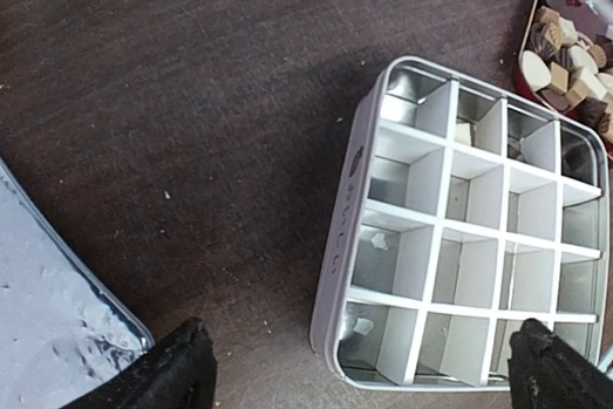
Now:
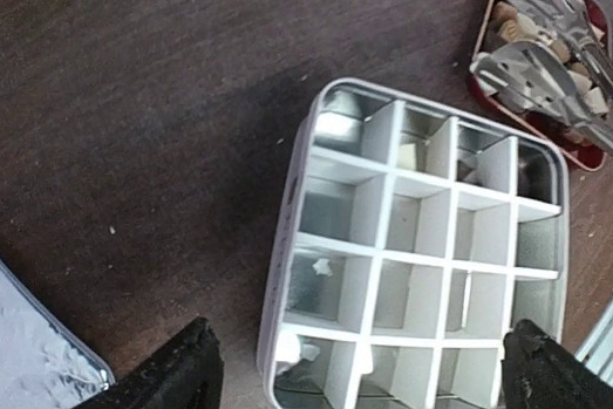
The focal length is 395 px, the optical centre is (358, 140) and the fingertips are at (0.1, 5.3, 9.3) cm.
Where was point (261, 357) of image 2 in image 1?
[319, 325]
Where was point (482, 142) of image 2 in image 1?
[525, 130]
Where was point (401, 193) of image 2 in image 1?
[453, 172]
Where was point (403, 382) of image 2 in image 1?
[458, 355]
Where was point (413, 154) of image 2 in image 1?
[468, 132]
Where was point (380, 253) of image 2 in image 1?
[441, 222]
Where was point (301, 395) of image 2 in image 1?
[352, 369]
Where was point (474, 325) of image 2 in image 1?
[521, 303]
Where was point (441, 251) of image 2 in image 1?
[495, 223]
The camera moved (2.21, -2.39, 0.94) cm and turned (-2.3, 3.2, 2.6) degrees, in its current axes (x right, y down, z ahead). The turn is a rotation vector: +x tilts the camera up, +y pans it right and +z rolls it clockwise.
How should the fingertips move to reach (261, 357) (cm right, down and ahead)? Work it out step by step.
Match in image 1: (319, 325)
Lens distortion: too large to triangulate
Estimated depth ≈ 17.8 cm
Right of the camera ≈ -5.0 cm
Down from the camera ≈ 11.1 cm
From the fingertips = (right, down, depth) − fingertips = (-5.0, 11.1, 17.8) − (0.1, 5.3, 9.3) = (-5.1, 5.8, 8.5) cm
Between the fingers? no
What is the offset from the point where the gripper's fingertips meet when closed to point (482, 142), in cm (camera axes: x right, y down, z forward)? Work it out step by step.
Match in image 1: (525, 130)
Lens distortion: small
Corrected for the turn = (525, 130) rotated by (2.3, -3.2, -2.6) degrees = (499, 108)
Disparity in y = 108 − 142 = -34 px
Pixels from centre = 108 − 140 = -32 px
Depth = (focal length × move down − pixels from centre × move ahead) ÷ disparity = (395 × (-2.39) − (-32) × 0.94) ÷ (-34) = (-944.05 − (-30.08)) ÷ (-34) = -913.97 ÷ (-34) = 26.9 cm
Right of the camera ≈ 8.7 cm
Down from the camera ≈ 0.1 cm
From the fingertips = (right, down, depth) − fingertips = (8.7, 0.1, 26.9) − (0.1, 5.3, 9.3) = (8.6, -5.2, 17.6) cm
Between the fingers? no
